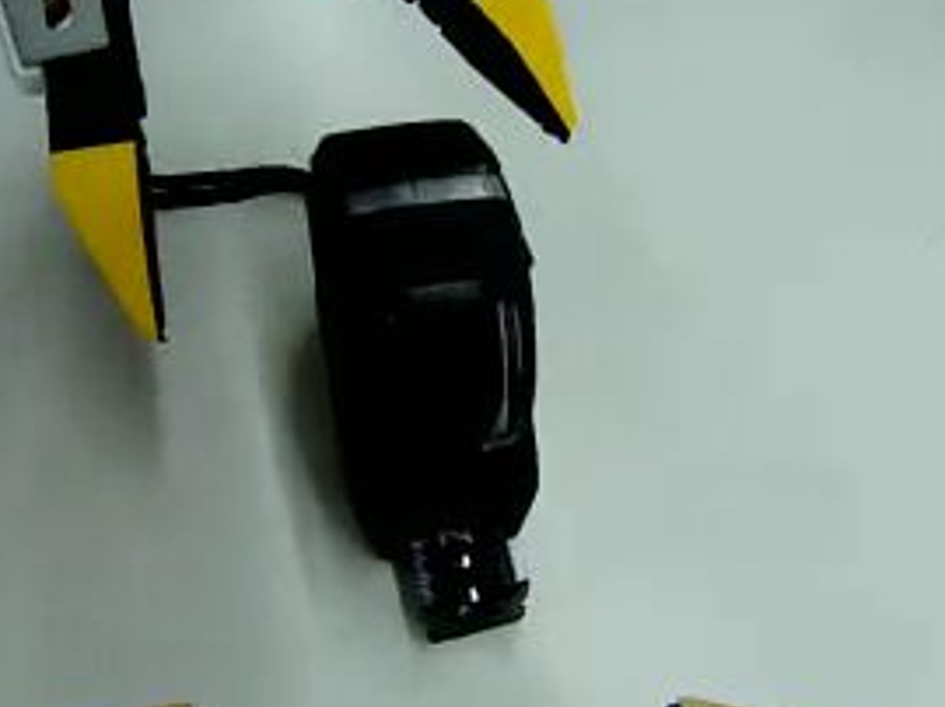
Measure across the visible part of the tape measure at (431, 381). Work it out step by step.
True size ≈ 11.9 cm
Edge pixels: (408, 123), (455, 639)
Size in the image = √((455 - 408)² + (639 - 123)²) = 518 px
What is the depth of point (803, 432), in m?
0.209
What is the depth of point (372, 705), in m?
0.161
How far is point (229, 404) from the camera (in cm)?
21.6
